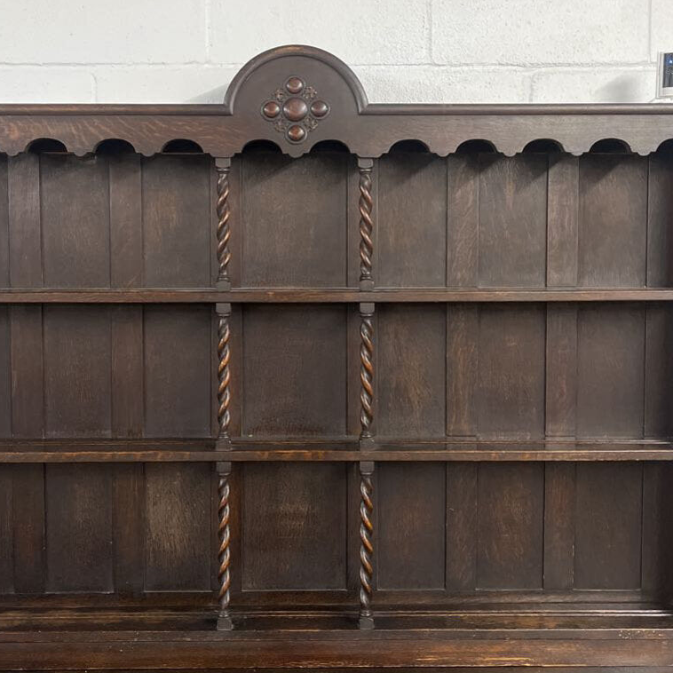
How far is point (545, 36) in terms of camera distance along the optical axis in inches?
73.1

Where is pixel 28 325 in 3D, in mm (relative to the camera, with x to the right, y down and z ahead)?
(-702, -25, 1808)

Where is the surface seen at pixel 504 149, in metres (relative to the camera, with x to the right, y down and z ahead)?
(0.35, -0.39, 1.68)

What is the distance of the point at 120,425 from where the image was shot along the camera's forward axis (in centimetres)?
184

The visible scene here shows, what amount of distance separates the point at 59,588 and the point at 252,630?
0.48 metres

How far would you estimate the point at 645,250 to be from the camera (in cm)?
186

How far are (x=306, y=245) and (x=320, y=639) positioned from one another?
2.80ft

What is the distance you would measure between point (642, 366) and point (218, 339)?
3.18 feet

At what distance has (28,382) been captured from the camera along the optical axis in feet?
5.97

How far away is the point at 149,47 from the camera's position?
181 cm

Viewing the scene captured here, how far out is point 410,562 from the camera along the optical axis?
6.24 feet

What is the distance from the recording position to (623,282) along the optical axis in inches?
73.3

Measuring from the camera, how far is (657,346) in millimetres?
1880

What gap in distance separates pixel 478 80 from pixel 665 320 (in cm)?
70

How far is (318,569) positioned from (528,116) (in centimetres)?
111

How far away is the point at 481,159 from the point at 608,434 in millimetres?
696

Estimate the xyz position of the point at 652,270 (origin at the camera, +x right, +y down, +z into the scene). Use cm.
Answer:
(72, -15, 186)

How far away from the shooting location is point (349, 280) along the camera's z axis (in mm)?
1831
